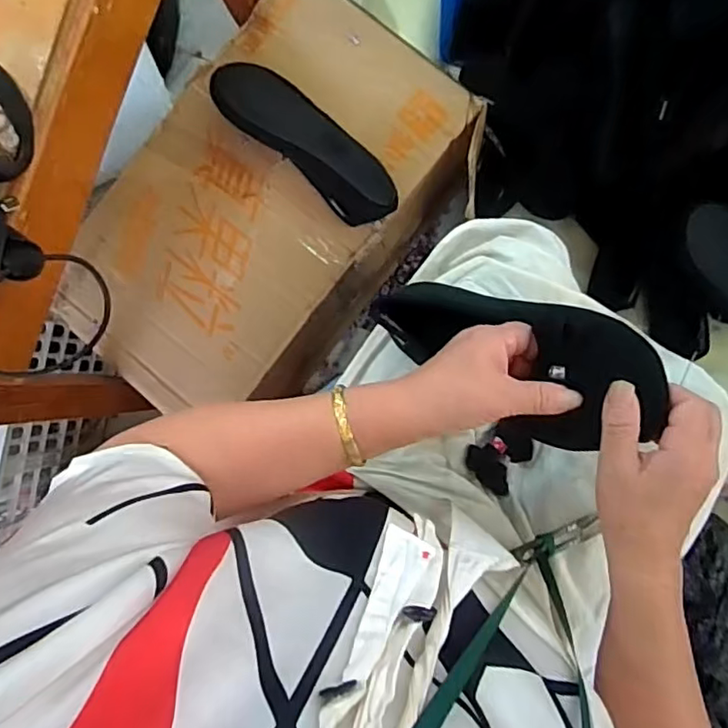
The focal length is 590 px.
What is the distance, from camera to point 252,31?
2.452 ft

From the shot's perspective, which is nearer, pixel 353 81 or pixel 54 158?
pixel 54 158

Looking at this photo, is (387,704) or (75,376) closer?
(387,704)

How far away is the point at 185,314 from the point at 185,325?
0.015 metres

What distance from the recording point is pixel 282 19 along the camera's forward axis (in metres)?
0.735

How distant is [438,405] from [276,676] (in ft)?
0.702

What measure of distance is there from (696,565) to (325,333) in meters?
0.570

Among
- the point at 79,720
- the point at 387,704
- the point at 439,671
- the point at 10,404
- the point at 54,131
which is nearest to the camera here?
the point at 79,720

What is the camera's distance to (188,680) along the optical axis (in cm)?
20.3

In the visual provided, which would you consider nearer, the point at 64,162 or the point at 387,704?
the point at 387,704

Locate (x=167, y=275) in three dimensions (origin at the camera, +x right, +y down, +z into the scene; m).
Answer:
(-0.251, -0.114, 0.752)

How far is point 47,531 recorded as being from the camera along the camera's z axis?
26.8 centimetres

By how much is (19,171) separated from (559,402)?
1.495ft

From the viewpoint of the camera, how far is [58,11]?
1.541ft

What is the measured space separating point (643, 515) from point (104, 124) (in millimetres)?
572

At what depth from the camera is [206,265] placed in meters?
0.737

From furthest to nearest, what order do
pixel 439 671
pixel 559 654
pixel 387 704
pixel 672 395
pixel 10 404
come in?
pixel 10 404 > pixel 672 395 > pixel 559 654 > pixel 439 671 > pixel 387 704

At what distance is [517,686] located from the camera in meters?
0.313

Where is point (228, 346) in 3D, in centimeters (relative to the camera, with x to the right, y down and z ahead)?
(-17.1, -2.2, 73.8)

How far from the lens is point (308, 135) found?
697mm

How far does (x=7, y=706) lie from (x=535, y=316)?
0.379 metres

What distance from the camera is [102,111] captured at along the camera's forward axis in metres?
0.549

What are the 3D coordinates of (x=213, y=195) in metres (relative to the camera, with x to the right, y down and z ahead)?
(-0.190, -0.213, 0.743)
